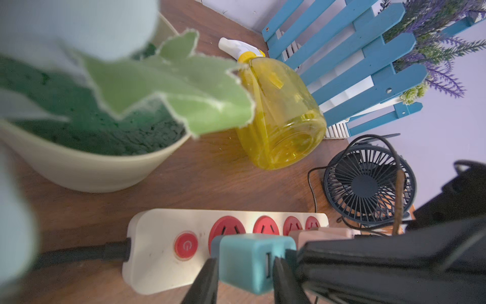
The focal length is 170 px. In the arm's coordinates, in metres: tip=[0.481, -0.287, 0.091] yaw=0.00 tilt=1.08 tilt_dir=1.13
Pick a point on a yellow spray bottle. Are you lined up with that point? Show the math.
Yellow spray bottle: pixel (284, 126)
Spot straight below the gripper: (220, 256)
Gap right in the picture ≈ 0.054 m
Gap up in the picture ≈ 0.109 m
Picture right, in the arm's axes = (cos(yaw), sin(yaw)) = (cos(0.00), sin(0.00)) = (1.000, 0.000)
Picture up, in the arm's axes = (-sin(yaw), cos(yaw)) = (0.000, 1.000)
Move = gap right × picture right + gap up × picture up = 0.054 × (1.000, 0.000) + 0.109 × (0.000, 1.000) = (0.054, 0.109) m
Goal = tip + move = (0.481, -0.287) + (0.054, 0.109) = (0.535, -0.178) m
Length of the move = √(0.054² + 0.109²) = 0.122 m
Lined up (within 0.02 m)? 0.122 ≥ 0.02, so no
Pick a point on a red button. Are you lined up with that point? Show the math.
Red button: pixel (186, 246)
Spot straight below the gripper: (220, 256)
Gap right in the picture ≈ -0.014 m
Gap up in the picture ≈ 0.006 m
Picture right, in the arm's axes = (cos(yaw), sin(yaw)) = (cos(0.00), sin(0.00)) = (1.000, 0.000)
Picture up, in the arm's axes = (-sin(yaw), cos(yaw)) = (0.000, 1.000)
Move = gap right × picture right + gap up × picture up = -0.014 × (1.000, 0.000) + 0.006 × (0.000, 1.000) = (-0.014, 0.006) m
Goal = tip + move = (0.481, -0.287) + (-0.014, 0.006) = (0.467, -0.281) m
Length of the move = √((-0.014)² + 0.006²) = 0.015 m
Lined up (within 0.02 m)? 0.015 < 0.02, so yes
